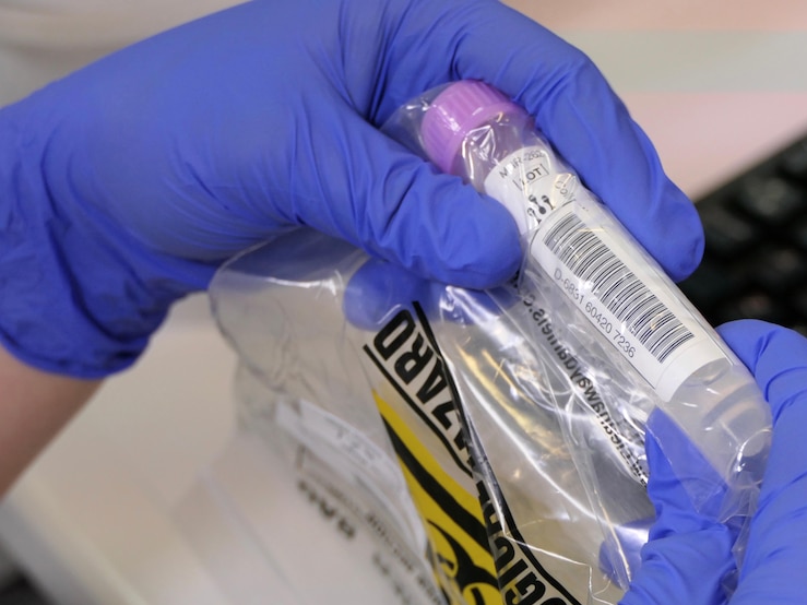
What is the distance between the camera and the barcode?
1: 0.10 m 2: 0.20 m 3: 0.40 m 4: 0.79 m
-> 2
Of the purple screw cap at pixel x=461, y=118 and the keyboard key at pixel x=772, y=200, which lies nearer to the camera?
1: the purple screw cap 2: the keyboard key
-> 1
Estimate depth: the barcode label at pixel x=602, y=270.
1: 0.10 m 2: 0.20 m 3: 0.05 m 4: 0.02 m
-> 2
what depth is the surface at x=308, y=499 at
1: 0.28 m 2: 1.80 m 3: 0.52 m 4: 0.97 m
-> 1
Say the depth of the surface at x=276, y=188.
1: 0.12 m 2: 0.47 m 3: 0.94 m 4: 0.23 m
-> 4
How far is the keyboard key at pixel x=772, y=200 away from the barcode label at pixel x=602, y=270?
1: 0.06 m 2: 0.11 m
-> 2
